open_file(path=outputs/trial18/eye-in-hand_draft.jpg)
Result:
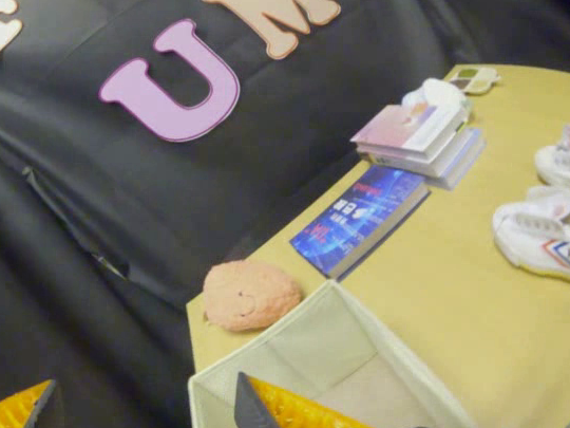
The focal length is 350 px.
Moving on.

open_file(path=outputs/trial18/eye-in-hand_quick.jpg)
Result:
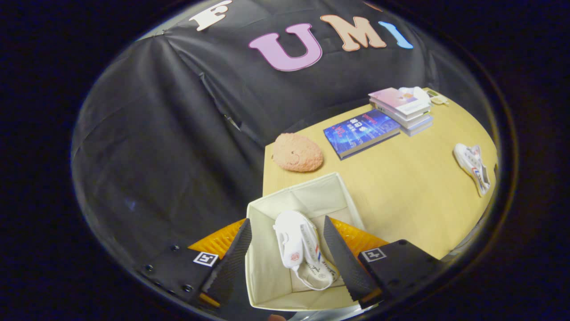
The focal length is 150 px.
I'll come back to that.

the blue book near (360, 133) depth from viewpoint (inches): 17.9
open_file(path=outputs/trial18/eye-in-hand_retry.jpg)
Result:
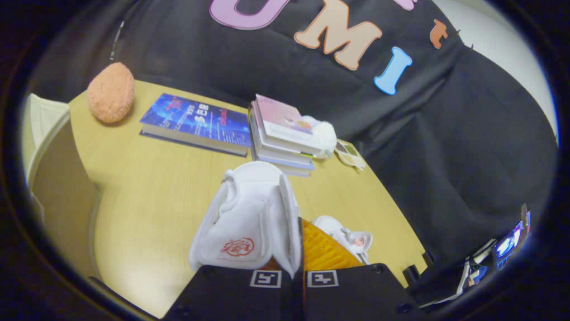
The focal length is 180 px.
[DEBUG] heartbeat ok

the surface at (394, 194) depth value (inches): 40.8
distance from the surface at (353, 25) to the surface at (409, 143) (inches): 34.4
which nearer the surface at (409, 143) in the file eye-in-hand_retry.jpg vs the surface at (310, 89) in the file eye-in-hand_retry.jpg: surface at (310, 89) in the file eye-in-hand_retry.jpg
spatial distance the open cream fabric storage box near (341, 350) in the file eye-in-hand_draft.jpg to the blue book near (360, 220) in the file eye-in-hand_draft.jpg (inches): 12.2
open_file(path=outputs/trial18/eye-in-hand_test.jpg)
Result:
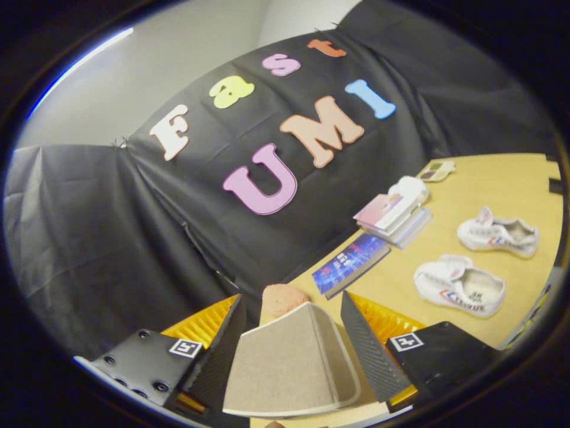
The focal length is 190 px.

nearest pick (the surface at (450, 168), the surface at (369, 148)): surface at (450, 168)
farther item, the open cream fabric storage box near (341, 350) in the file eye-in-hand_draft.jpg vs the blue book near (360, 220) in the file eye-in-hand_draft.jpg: blue book
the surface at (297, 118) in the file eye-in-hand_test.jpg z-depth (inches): 33.5
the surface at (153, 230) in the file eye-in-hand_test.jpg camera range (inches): 30.3
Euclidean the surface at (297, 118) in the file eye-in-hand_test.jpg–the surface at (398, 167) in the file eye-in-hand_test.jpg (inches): 23.3
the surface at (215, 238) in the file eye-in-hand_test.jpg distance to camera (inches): 35.2
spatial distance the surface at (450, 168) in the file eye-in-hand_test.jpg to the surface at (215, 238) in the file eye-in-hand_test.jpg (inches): 45.8
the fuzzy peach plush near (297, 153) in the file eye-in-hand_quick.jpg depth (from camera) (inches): 17.5
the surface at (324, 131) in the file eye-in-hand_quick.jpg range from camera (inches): 21.4
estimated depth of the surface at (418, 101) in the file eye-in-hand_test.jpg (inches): 31.2
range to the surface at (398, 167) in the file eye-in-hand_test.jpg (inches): 34.3
